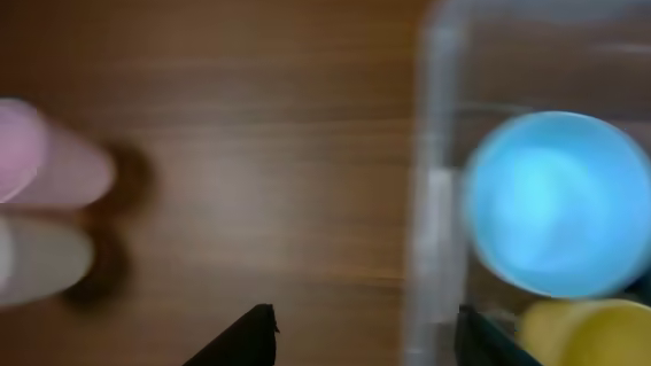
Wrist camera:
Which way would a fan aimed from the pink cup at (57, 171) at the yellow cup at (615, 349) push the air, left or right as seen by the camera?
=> Right
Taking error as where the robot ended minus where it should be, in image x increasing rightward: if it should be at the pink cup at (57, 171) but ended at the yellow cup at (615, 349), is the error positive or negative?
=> Positive
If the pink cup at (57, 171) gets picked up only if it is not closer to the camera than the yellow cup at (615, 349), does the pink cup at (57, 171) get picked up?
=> Yes
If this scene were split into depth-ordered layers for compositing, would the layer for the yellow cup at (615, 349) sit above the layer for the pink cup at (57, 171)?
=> Yes
